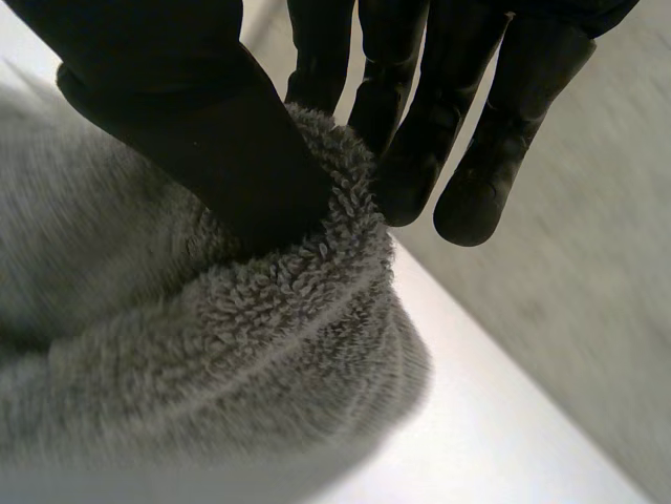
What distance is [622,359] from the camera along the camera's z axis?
20.78 inches

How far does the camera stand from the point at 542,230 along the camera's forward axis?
1.908 ft

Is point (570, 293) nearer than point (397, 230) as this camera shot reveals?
Yes

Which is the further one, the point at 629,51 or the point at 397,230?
the point at 397,230

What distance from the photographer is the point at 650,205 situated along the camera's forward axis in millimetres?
515

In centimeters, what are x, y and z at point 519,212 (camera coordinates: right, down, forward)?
(27.3, -5.2, 59.8)

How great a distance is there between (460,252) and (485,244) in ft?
0.131

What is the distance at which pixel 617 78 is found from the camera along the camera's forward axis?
0.537 m

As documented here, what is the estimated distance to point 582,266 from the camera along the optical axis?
1.818 ft

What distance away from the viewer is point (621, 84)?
0.534m

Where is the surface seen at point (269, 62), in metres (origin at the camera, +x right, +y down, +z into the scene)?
(-0.131, -0.393, 0.871)

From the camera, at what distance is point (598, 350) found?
0.542 metres

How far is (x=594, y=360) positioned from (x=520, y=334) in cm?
9.5

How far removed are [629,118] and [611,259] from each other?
18.4 centimetres

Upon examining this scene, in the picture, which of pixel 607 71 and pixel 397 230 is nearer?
pixel 607 71

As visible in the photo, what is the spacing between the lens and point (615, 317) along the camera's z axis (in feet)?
1.748

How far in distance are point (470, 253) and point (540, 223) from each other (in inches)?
4.22

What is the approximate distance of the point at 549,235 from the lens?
576mm

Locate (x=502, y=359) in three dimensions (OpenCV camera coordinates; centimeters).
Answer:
(23.9, 15.5, 57.6)

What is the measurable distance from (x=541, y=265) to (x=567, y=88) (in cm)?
24.7
